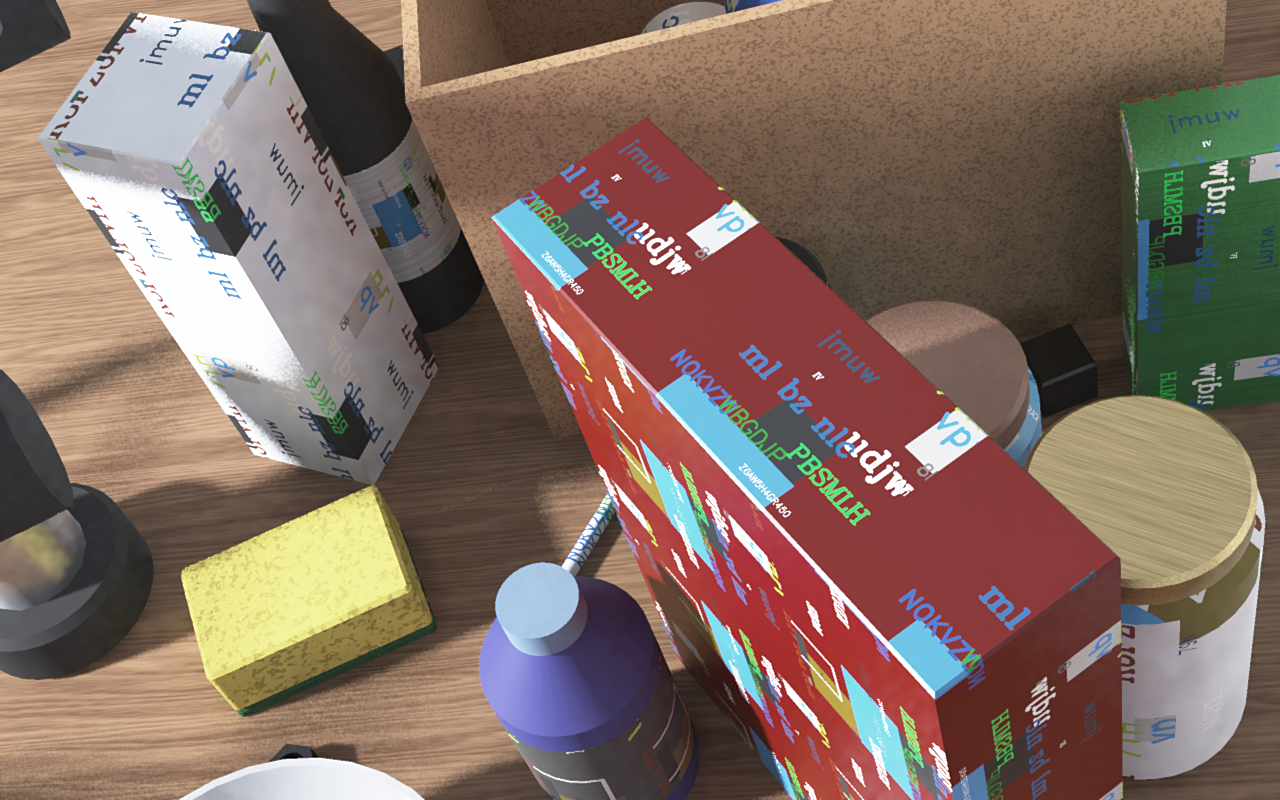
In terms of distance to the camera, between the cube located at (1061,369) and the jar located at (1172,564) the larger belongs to the cube.
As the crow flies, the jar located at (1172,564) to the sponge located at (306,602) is 366 millimetres.
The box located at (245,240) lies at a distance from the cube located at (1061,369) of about 341 millimetres.
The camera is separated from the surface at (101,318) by 952 millimetres.
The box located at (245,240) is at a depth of 722 millimetres.
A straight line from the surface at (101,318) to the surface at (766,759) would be 445 millimetres long.
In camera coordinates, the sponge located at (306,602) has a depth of 773 millimetres.
